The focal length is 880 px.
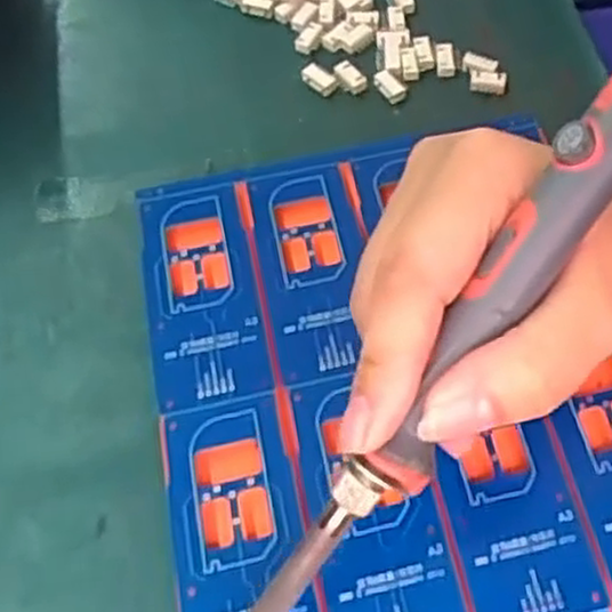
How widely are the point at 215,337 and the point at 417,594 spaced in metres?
0.11

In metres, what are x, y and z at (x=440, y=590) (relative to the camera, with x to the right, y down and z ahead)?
(0.039, 0.081, 0.260)

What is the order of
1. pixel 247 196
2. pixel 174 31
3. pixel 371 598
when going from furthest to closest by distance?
pixel 174 31
pixel 247 196
pixel 371 598

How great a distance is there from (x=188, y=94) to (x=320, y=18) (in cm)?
7.2

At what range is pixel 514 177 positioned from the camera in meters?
0.22

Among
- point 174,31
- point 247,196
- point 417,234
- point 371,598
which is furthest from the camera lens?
point 174,31

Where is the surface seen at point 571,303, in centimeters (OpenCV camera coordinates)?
(6.6, -0.1, 21.5)

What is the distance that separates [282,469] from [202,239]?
0.307 ft

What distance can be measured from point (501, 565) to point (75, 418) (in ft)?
0.52

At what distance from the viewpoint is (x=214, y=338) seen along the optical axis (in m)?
0.31

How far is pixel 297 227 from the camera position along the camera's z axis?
0.33 m

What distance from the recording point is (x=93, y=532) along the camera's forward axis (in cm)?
30.5

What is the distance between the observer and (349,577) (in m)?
0.26

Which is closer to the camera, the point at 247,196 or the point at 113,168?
the point at 247,196

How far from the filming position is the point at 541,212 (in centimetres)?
20.8

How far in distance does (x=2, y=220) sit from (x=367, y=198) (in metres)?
0.15

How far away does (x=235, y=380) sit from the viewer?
0.976 feet

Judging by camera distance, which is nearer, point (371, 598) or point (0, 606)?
point (371, 598)

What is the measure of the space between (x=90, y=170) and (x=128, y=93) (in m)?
0.04

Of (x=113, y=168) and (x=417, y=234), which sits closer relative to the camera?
(x=417, y=234)

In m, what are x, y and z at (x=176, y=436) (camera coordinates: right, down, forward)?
(-0.041, 0.041, 0.289)

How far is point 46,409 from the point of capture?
32.9 cm

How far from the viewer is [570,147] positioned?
206mm
